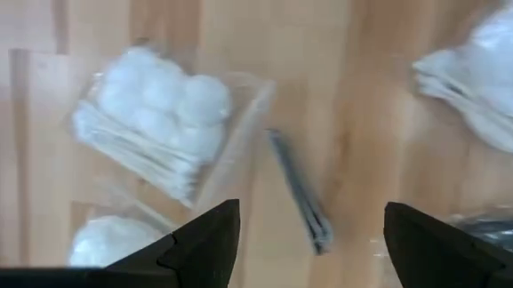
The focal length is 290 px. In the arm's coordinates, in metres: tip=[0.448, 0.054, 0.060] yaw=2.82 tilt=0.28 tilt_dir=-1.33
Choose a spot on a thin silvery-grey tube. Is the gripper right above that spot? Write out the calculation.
Thin silvery-grey tube: at (300, 190)
Where the gripper would land: (320, 178)
Gap right in the picture ≈ -0.012 m
Gap up in the picture ≈ -0.006 m
Picture right, in the arm's axes = (cos(yaw), sin(yaw)) = (cos(2.82), sin(2.82)) = (-0.949, 0.316)
Picture up, in the arm's axes = (-sin(yaw), cos(yaw)) = (-0.316, -0.949)
Move = gap right × picture right + gap up × picture up = -0.012 × (-0.949, 0.316) + (-0.006) × (-0.316, -0.949) = (0.013, 0.002) m
New position = tip + move = (0.448, 0.054) + (0.013, 0.002) = (0.461, 0.056) m
Distance to move = √(0.013² + 0.002²) = 0.013 m
Lined up (within 0.02 m)? 0.013 < 0.02, so yes
